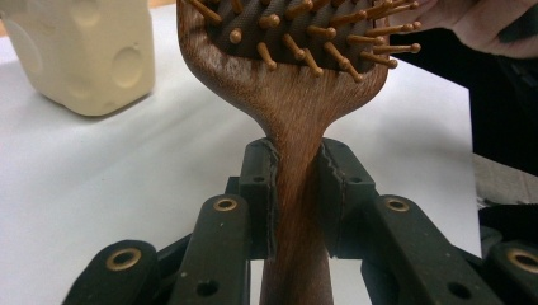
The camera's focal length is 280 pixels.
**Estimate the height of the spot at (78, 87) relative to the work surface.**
0.034 metres

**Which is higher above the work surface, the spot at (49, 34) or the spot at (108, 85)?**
the spot at (49, 34)

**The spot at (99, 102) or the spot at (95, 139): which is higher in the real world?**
the spot at (99, 102)

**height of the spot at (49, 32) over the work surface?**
0.073 metres

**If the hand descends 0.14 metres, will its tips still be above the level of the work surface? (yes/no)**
no

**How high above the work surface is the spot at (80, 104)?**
0.018 metres

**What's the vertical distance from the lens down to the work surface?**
0.169 metres

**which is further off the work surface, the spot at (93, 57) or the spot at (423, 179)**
the spot at (93, 57)

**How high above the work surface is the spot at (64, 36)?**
0.073 metres

